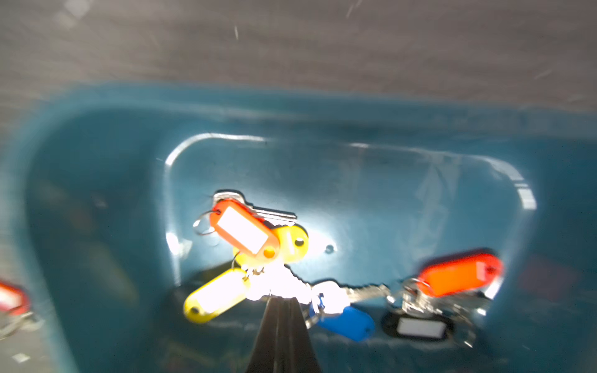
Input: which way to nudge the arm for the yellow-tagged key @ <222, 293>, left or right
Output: left
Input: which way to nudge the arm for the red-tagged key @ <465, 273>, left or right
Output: right
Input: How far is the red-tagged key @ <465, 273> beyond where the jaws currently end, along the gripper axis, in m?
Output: 0.032
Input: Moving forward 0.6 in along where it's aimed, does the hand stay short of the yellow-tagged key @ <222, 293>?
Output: Yes.
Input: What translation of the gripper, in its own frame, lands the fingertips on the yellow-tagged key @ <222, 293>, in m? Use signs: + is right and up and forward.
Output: [-0.047, -0.037, 0.035]
